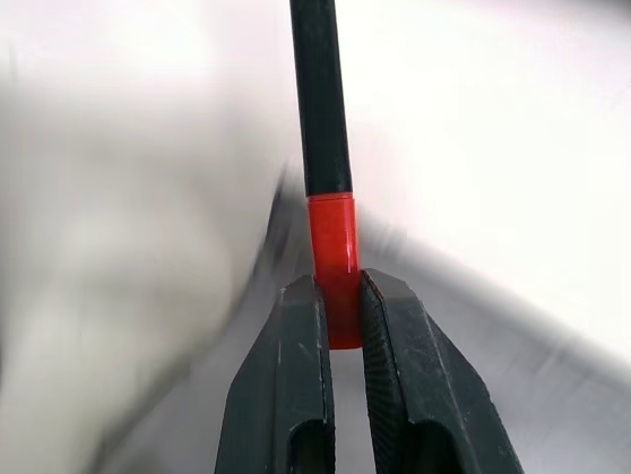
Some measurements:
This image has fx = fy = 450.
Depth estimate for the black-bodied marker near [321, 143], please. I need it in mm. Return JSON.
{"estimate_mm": 99}
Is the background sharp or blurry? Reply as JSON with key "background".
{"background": "blurry"}
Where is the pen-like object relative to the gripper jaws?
Its lower end is between the two gripper jaws.
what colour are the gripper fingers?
dark grey to black
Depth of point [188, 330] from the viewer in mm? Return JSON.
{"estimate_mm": 141}
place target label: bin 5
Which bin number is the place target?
The place target is bin 5.
